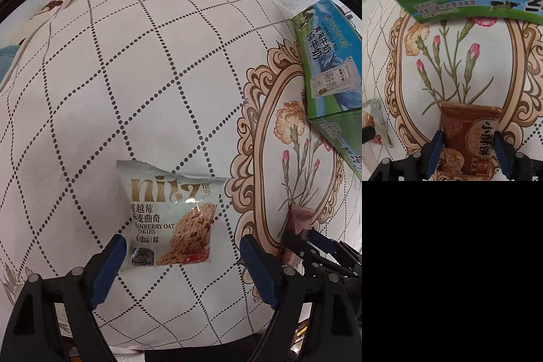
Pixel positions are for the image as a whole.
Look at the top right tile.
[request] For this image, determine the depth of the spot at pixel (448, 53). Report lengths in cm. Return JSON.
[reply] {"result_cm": 12.7}
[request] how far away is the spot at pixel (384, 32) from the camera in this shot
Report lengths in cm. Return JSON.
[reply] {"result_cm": 17.9}
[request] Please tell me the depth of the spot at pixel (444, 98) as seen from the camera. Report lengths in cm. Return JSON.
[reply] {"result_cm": 12.9}
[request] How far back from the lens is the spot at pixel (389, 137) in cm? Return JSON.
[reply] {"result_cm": 17.0}
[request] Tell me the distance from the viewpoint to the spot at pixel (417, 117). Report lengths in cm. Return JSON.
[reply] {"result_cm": 14.2}
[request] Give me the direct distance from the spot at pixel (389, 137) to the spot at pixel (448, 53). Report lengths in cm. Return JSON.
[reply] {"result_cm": 17.4}
